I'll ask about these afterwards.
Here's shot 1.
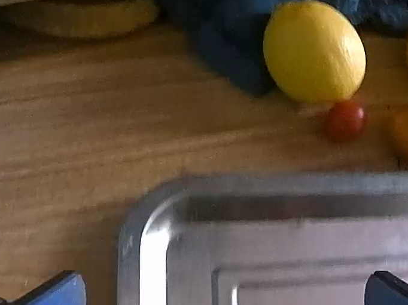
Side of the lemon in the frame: right.
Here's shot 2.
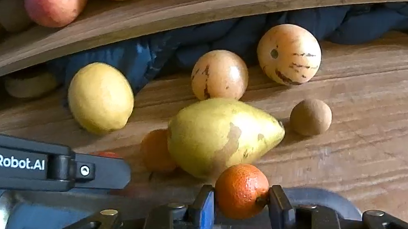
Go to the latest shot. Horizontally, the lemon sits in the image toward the left.
